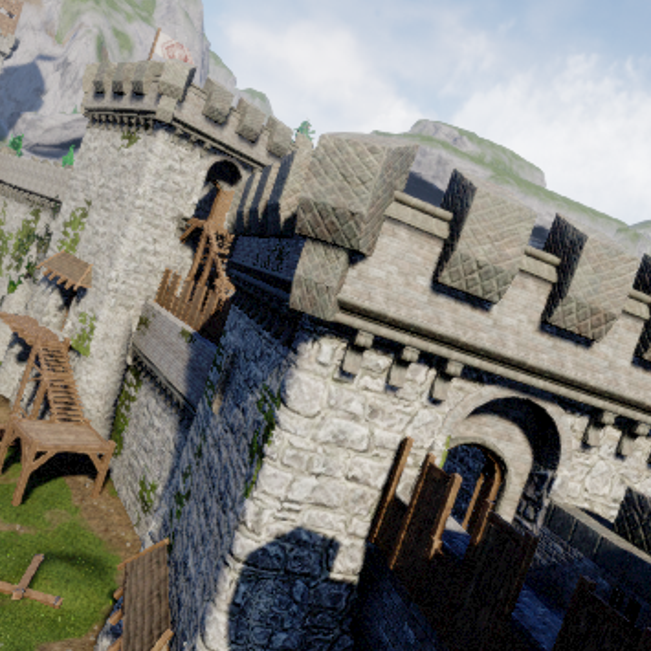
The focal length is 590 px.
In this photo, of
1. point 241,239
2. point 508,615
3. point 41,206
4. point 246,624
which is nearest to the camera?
point 508,615

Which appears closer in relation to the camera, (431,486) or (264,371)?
(431,486)

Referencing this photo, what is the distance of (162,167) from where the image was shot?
33.1 meters

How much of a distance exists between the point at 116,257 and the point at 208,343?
10595mm

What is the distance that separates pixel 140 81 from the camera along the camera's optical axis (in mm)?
33059

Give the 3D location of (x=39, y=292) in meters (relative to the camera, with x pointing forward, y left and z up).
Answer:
(38.94, 19.14, 2.24)

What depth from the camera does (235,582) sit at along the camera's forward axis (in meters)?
11.4

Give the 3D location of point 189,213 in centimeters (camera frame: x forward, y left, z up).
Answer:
(3498, 816, 673)

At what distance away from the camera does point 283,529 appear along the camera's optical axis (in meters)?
11.4

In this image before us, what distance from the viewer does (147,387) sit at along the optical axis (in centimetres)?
3209

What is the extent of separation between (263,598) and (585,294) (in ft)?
28.2

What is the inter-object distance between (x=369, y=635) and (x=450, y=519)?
265 cm

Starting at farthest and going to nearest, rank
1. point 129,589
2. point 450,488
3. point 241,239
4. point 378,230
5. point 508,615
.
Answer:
point 241,239
point 129,589
point 378,230
point 450,488
point 508,615

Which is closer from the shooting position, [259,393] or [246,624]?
[246,624]

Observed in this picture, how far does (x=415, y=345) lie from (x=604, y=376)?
14.5 feet

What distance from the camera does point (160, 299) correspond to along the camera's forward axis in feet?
113

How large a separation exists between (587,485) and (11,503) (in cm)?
2519

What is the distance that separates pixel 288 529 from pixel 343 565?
1.48 meters

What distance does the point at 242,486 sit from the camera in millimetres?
12052

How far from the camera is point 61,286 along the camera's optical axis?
123 feet

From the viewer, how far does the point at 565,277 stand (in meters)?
11.5

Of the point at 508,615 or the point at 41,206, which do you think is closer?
the point at 508,615

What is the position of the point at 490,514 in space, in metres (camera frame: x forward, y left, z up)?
(8.74, -2.43, -2.79)
